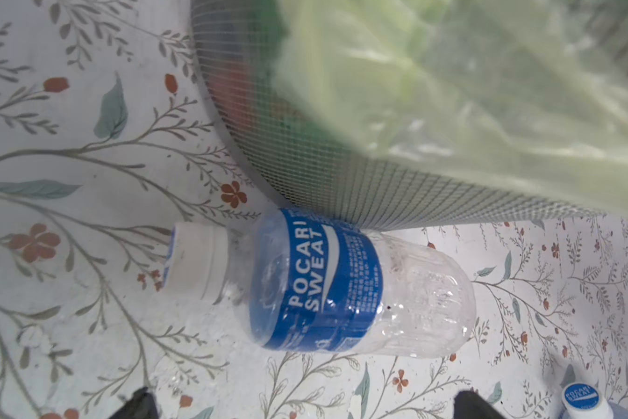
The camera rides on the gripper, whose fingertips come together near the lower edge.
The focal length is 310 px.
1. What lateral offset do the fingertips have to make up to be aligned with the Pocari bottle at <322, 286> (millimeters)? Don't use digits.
right three millimetres
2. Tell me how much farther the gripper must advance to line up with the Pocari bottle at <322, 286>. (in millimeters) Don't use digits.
thirty-eight millimetres
